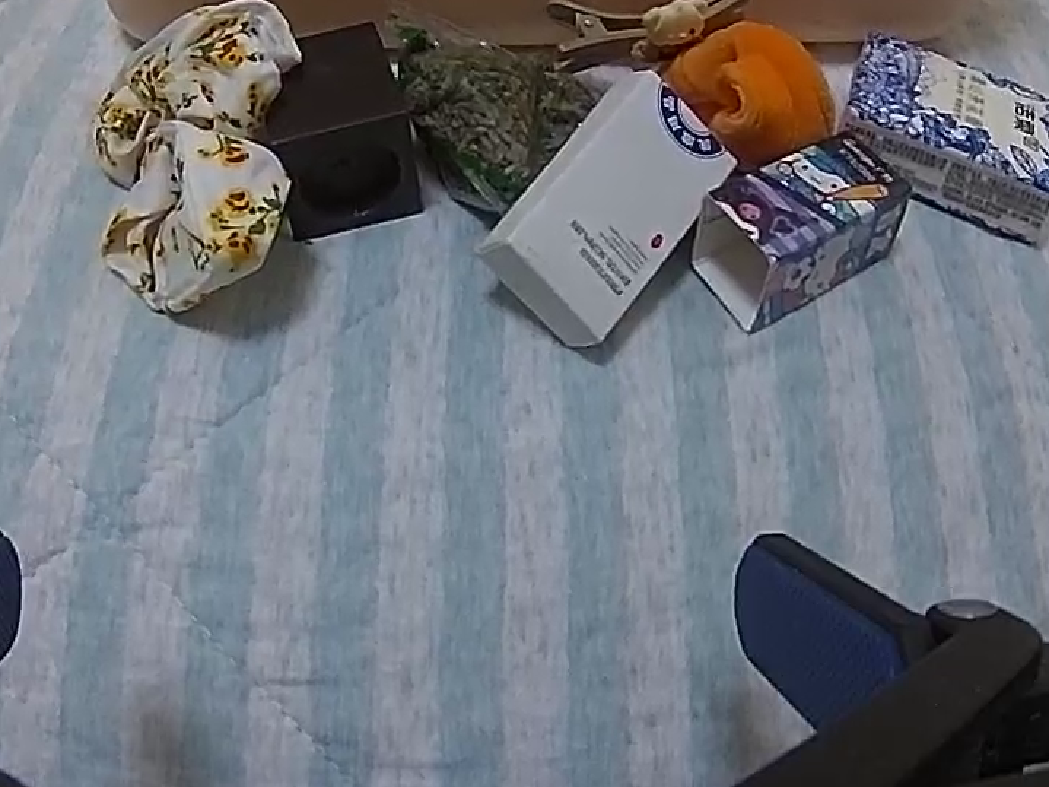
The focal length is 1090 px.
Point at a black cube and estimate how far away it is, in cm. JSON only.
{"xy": [337, 149], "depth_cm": 24.7}
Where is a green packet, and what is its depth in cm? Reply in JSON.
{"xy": [483, 105], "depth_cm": 25.0}
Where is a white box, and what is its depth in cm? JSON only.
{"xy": [601, 216], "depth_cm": 23.3}
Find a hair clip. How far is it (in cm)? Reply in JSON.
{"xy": [652, 19], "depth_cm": 27.0}
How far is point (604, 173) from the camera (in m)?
0.236
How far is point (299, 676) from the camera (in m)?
0.196
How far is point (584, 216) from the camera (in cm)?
23.2
